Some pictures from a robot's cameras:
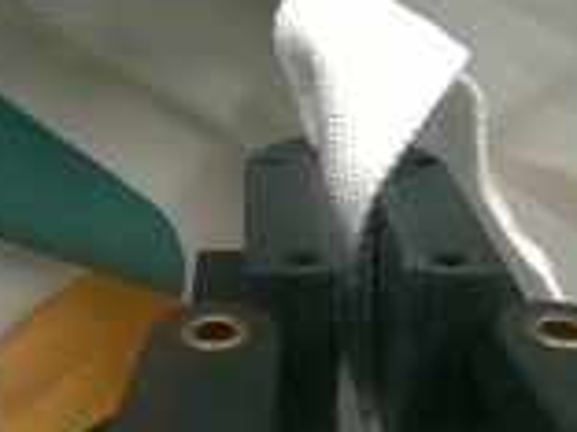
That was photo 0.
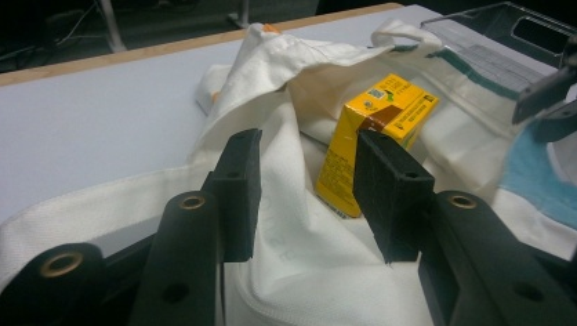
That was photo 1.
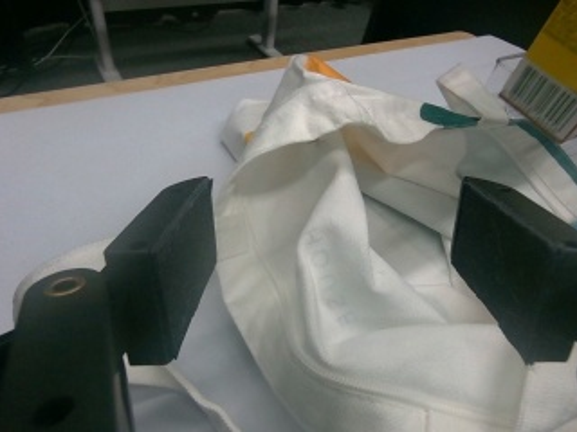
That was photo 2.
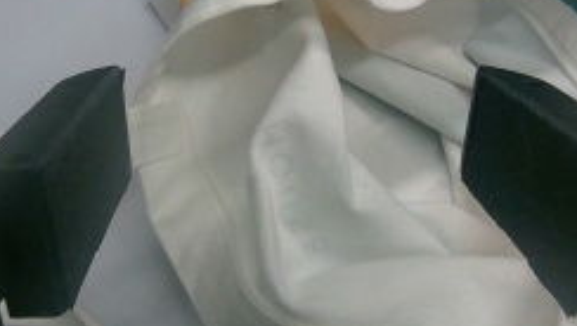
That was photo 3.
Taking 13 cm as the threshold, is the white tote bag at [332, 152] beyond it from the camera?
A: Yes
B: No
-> A
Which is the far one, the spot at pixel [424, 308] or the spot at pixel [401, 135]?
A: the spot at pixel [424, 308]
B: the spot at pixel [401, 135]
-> B
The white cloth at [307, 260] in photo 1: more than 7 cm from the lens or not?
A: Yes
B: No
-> A
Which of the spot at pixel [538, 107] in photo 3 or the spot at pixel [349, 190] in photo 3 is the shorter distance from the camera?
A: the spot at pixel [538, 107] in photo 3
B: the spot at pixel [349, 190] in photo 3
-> A
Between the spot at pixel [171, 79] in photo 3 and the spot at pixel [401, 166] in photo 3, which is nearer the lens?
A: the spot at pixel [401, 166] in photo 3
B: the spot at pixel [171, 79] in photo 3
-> B
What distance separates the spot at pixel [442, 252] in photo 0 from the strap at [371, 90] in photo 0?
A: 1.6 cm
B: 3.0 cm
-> B
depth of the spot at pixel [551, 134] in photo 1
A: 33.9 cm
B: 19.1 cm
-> B
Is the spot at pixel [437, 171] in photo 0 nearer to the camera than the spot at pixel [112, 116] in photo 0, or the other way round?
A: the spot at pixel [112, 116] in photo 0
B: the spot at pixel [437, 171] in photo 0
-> B
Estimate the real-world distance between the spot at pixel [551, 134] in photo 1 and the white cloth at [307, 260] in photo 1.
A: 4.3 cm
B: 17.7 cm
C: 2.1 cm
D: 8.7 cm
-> B
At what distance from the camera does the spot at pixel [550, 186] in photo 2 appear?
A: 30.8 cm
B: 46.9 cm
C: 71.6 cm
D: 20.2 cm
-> A
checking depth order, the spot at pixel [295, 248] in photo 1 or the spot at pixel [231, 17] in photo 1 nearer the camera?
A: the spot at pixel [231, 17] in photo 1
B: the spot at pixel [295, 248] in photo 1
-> B
